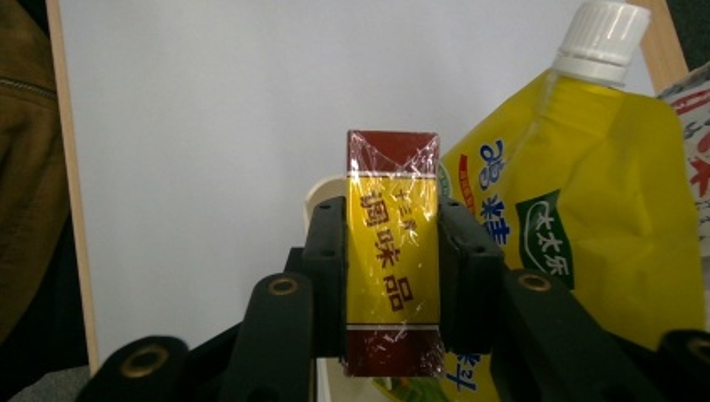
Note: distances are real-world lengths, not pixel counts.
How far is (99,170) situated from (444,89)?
0.915 ft

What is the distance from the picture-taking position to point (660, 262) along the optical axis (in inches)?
3.32

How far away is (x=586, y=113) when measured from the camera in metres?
0.110

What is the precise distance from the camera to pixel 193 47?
11.29 inches

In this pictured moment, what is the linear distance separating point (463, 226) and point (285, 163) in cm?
21.7

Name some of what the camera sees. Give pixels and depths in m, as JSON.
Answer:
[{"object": "yellow pouch", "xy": [585, 218], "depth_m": 0.106}]

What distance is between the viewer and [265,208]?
27.7 cm

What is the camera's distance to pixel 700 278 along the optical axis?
0.249 ft

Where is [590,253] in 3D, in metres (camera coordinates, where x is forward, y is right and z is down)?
(0.104, 0.068, 0.015)

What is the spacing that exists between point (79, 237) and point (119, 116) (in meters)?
0.092

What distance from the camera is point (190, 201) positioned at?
0.881 ft

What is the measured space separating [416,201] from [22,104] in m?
0.331

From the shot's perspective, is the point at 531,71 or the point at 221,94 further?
the point at 531,71

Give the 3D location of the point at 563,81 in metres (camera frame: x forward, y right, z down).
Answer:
(0.115, 0.067, -0.038)

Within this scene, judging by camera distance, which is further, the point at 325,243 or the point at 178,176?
the point at 178,176

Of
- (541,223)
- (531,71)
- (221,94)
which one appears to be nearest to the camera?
(541,223)

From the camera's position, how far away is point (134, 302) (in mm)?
252

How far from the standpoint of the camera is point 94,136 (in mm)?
265
